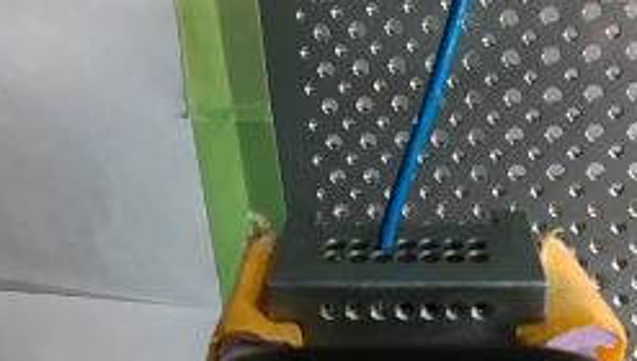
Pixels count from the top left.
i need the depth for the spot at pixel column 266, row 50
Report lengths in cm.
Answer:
42.9 centimetres
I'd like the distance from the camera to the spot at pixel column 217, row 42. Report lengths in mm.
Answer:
438 millimetres
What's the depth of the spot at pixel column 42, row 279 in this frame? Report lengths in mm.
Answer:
536 millimetres
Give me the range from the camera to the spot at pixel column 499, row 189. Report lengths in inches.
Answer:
16.0 inches
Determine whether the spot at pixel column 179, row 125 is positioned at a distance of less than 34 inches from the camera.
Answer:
Yes
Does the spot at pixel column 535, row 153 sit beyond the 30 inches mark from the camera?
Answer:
No
